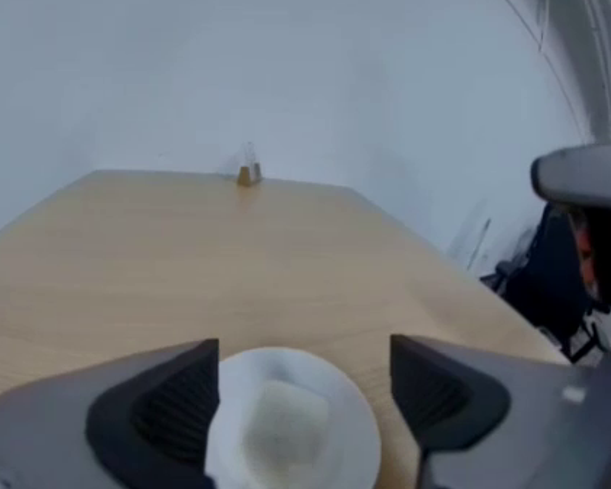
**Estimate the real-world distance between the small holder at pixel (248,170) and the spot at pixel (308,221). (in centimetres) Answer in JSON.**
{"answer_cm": 26.4}

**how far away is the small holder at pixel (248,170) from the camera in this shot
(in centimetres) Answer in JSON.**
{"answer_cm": 60.3}

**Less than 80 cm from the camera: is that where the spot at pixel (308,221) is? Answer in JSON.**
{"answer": true}

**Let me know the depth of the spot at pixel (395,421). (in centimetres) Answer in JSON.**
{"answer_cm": 16.9}

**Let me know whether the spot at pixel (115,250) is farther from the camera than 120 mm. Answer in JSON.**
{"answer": true}

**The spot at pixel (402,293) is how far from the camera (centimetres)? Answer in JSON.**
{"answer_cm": 33.2}

